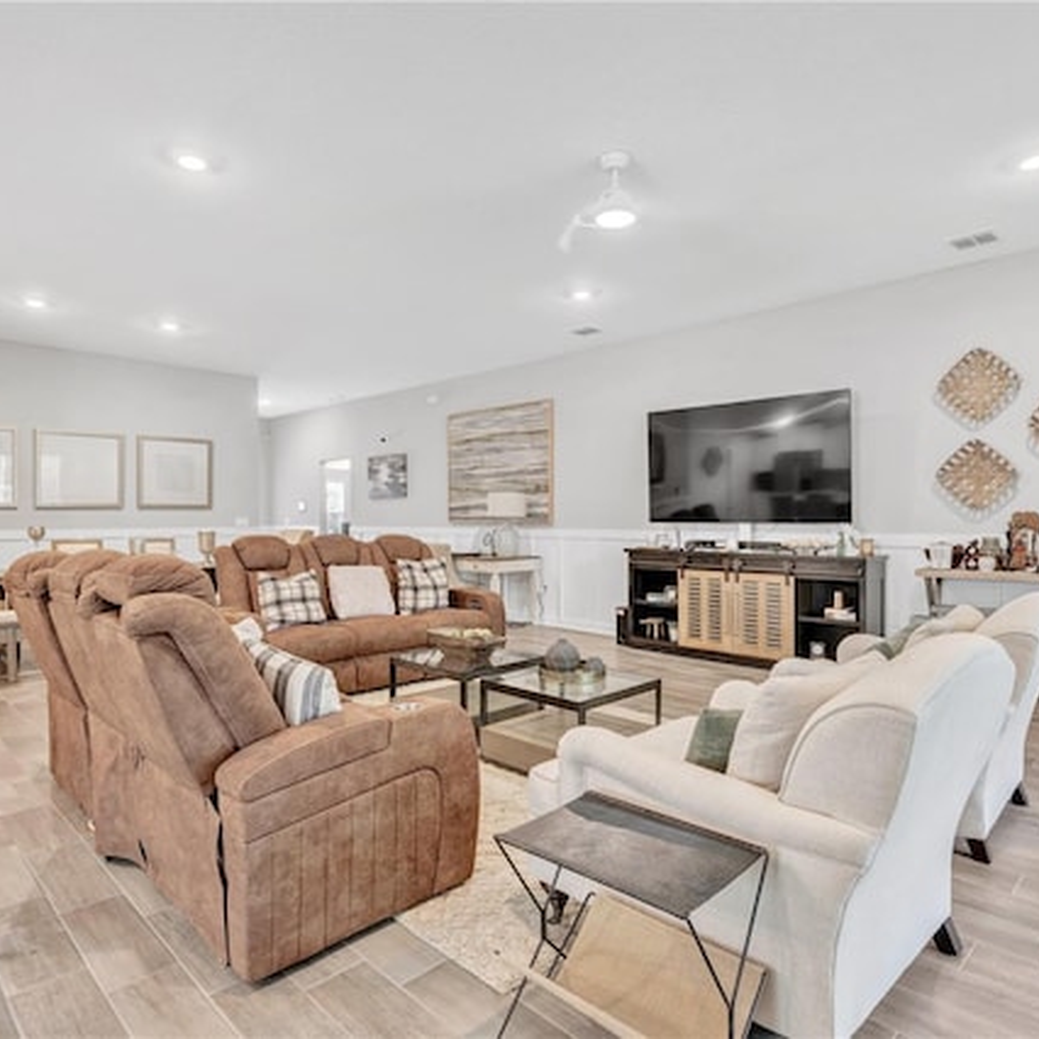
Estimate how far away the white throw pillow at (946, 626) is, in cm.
262.3
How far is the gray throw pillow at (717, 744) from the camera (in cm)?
182.4
